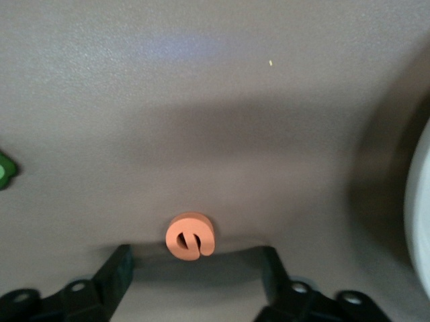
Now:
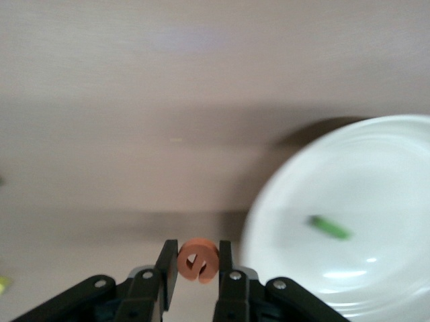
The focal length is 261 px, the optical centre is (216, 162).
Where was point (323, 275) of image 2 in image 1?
out of view
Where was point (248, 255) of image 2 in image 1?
[416, 229]
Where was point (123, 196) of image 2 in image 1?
[195, 168]
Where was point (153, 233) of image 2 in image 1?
[243, 220]
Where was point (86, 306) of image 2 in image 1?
on the gripper
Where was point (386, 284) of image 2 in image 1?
out of view
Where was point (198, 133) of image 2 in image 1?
[302, 49]
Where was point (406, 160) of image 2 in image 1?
out of view
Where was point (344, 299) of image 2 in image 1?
out of view
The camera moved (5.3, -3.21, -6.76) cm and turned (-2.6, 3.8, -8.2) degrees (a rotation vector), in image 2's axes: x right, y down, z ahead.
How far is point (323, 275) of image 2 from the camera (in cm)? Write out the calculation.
In image 1: out of view, so can't triangulate
Estimated depth ~ 22.6 cm
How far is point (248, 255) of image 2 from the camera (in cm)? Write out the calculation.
In image 1: (416, 229)
Lens distortion: small
With the camera's turn undone = (416, 229) rotated by (2.6, -3.8, 8.2) degrees = (378, 239)
Disparity in x = 378 - 248 = 130 px
Pixels from centre = 378 - 216 = 162 px
Depth = (focal length * move right - pixels from centre * move ahead) / disparity = (261 * 5.3 - 162 * (-6.76)) / 130 = (1383.3 - (-1095.12)) / 130 = 2478.42 / 130 = 19.1 cm
